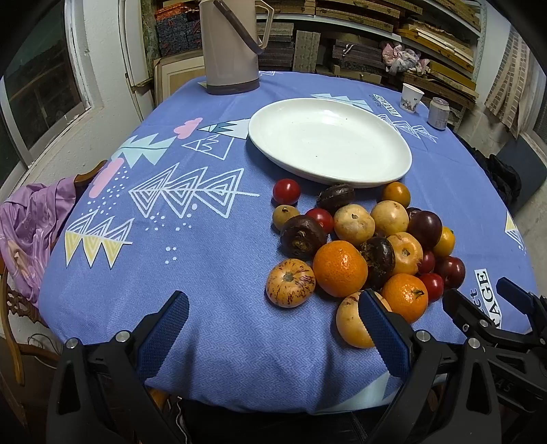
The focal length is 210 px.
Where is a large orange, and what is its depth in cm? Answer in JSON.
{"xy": [341, 270], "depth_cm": 15.2}
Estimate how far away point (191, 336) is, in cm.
15.2
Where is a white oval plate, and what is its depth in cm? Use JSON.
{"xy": [325, 141], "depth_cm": 31.0}
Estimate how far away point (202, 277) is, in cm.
18.7
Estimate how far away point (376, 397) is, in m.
0.118
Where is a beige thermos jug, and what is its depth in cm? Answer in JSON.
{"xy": [223, 65], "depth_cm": 40.7}
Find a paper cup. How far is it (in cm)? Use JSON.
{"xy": [411, 96], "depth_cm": 43.1}
